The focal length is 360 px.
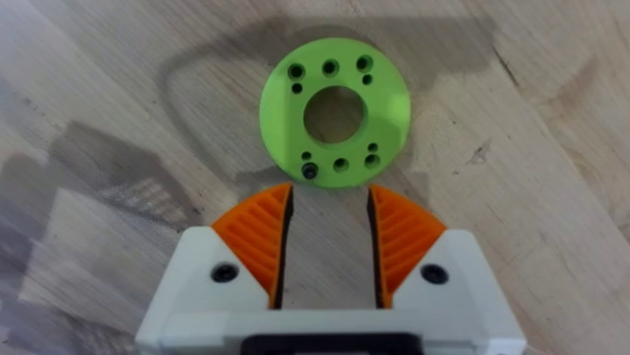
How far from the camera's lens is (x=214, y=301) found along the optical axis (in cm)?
12.7

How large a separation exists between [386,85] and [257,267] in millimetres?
122

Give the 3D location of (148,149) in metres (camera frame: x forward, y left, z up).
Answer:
(0.227, 0.108, 0.015)

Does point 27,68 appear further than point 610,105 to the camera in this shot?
No

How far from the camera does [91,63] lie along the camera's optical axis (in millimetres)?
208

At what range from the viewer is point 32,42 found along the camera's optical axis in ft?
0.666

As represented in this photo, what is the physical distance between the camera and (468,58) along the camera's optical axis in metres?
0.223

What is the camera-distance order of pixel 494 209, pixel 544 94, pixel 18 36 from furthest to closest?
pixel 494 209
pixel 544 94
pixel 18 36

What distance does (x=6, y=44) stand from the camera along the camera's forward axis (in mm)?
202

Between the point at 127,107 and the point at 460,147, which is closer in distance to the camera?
the point at 127,107

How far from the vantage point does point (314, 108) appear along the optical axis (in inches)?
8.88

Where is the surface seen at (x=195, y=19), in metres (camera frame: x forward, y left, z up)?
(0.205, 0.070, 0.087)

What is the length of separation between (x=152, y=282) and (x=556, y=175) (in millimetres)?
299

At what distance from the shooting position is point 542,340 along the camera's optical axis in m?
0.302

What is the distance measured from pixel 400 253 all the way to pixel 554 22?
179mm

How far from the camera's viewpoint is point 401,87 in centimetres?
20.6

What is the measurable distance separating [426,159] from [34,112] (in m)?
0.246
